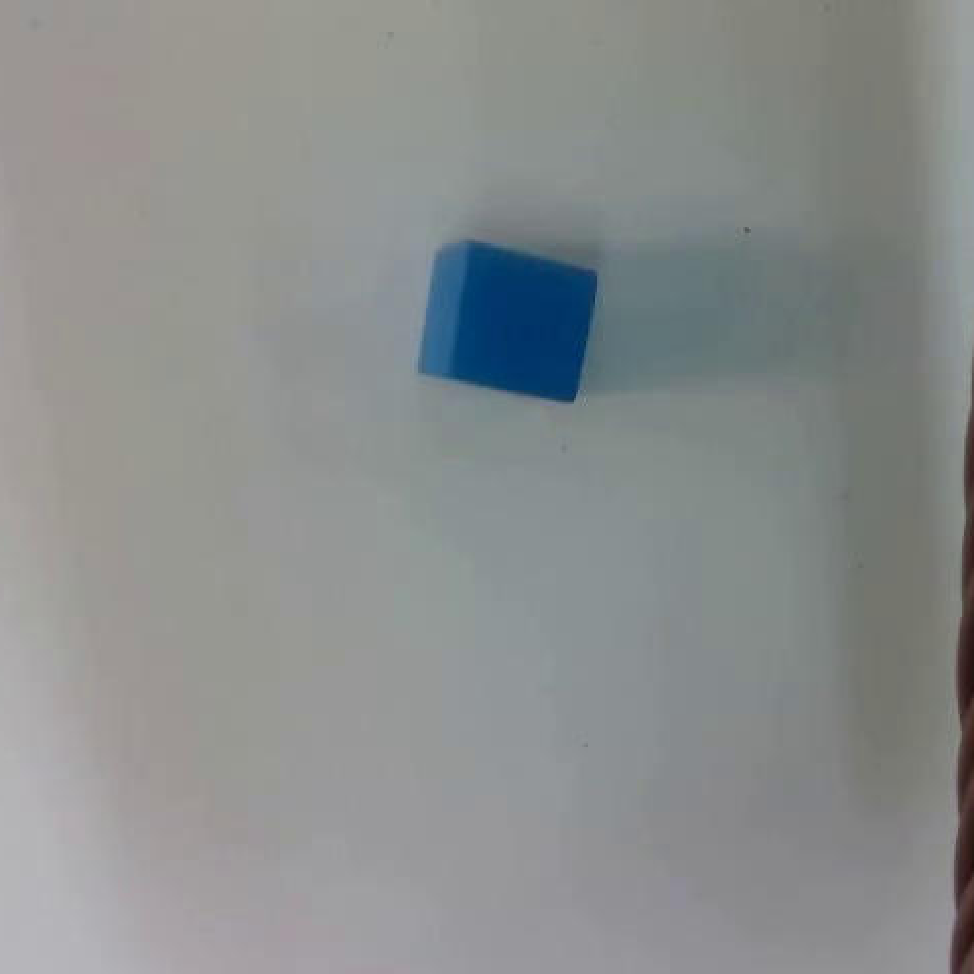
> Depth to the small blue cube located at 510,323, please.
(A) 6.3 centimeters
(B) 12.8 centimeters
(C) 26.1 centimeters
(C)
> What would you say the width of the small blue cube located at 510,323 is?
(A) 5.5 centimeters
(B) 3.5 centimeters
(B)
